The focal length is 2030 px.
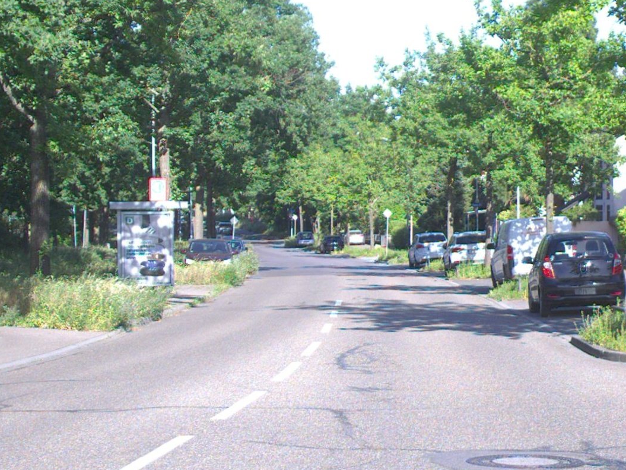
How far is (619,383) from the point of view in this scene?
20.4 metres

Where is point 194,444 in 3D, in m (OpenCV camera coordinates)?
(-0.84, 1.48, 14.46)

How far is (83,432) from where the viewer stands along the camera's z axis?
51.3 ft

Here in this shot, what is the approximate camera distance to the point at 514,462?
13.3m

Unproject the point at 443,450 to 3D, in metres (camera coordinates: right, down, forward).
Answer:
(0.91, 1.49, 14.14)

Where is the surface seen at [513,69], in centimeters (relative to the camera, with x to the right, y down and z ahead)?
(455, -371, 4603)

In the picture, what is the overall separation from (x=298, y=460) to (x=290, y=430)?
1899mm

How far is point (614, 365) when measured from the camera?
77.2 feet

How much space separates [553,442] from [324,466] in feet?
7.41

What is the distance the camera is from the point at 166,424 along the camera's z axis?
52.9 ft

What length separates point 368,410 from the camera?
1747 centimetres

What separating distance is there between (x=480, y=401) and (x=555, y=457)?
4.45 m

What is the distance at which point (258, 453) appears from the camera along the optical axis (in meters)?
14.1

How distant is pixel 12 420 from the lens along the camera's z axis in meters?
17.0

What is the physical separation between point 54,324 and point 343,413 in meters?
17.7

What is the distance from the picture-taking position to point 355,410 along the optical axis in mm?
17415

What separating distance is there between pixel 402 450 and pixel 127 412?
160 inches

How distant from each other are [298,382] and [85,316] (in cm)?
1399
